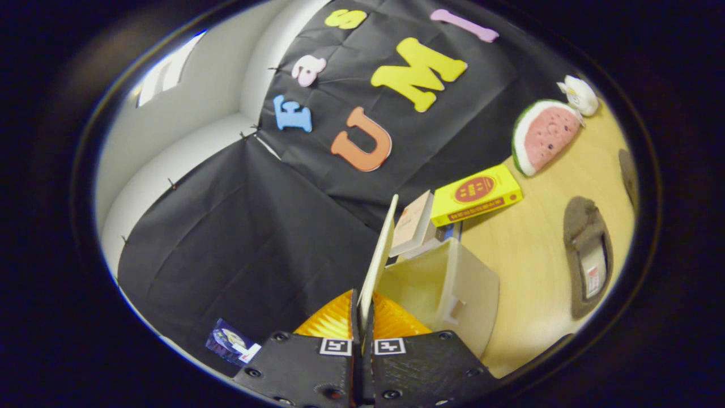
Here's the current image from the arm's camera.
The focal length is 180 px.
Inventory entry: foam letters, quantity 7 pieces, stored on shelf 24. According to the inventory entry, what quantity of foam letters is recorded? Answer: The recorded quantity of foam letters is 7 pieces.
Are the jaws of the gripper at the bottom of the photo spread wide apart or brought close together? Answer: The jaws of the gripper are brought close together.
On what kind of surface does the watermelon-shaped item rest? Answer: It rests on a pale surface with a wood-like finish.
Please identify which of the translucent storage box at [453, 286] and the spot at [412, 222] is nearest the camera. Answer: the translucent storage box
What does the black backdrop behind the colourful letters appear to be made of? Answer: Black fabric
